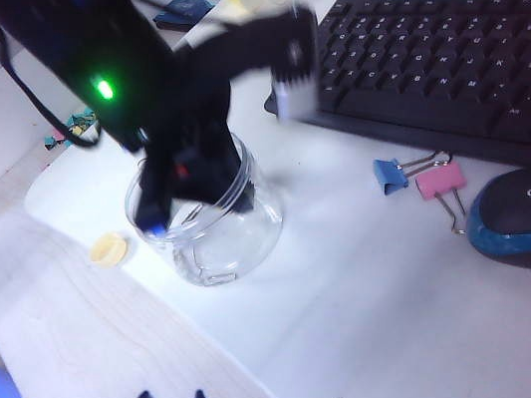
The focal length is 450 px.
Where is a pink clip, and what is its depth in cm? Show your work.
Location: (445, 179)
Endpoints: (435, 167), (445, 192)
Span in the image = √((445 − 435)² + (192 − 167)²) = 27 px
Actual span ≈ 1.8 cm
Depth = focal length × actual span / span in the image = 450 × 1.8 / 27 = 30.0 cm
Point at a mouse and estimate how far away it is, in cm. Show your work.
Location: (498, 220)
Endpoints: (498, 177), (498, 260)
Span in the image = 260 − 177 = 83 px
Actual span ≈ 4.6 cm
Depth = focal length × actual span / span in the image = 450 × 4.6 / 83 = 24.9 cm
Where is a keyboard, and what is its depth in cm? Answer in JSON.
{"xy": [425, 67], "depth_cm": 33.3}
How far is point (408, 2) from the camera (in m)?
0.38
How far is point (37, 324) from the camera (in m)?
0.50
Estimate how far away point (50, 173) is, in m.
0.58
